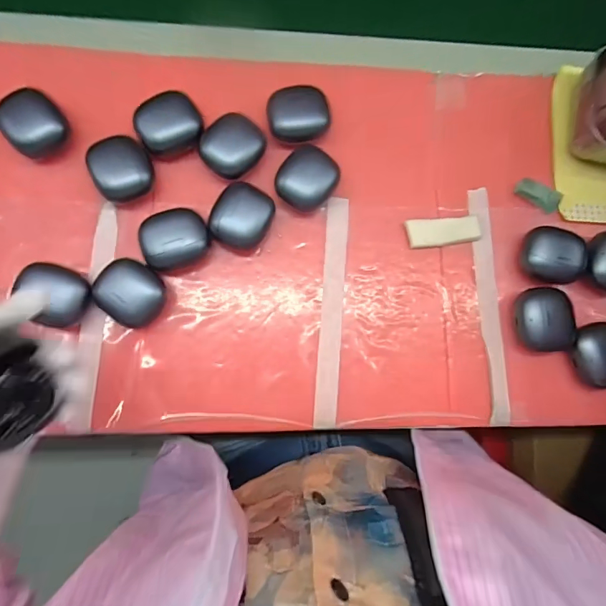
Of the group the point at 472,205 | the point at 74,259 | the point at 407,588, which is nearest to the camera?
the point at 407,588

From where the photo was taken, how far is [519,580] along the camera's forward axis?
19.5 centimetres

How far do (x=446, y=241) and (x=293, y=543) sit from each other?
284 mm

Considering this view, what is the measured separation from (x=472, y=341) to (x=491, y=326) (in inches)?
0.92

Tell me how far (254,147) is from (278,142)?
0.026m

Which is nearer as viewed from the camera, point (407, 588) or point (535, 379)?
point (407, 588)

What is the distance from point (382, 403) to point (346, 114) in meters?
0.280

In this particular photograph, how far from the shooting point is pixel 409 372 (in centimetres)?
36.9

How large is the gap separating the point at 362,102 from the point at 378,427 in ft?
1.028

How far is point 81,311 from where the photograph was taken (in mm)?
342

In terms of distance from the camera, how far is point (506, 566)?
203 mm

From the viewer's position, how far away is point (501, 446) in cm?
62.8

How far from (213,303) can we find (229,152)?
132 mm

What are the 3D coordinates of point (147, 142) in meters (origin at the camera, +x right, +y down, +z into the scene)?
(-0.135, -0.138, 0.354)

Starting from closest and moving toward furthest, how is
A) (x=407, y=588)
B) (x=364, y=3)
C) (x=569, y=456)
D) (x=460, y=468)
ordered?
(x=407, y=588), (x=460, y=468), (x=569, y=456), (x=364, y=3)

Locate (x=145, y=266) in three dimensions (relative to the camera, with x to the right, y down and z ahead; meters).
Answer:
(-0.131, -0.030, 0.342)

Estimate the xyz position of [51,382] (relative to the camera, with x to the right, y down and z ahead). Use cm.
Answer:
(-14.6, 4.6, 23.8)

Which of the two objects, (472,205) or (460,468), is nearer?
(460,468)

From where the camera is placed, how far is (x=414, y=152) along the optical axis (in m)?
0.402

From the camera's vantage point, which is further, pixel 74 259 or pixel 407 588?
pixel 74 259

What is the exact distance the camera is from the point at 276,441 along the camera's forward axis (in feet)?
1.486

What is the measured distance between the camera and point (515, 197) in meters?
0.400

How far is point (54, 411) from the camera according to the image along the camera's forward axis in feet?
0.784
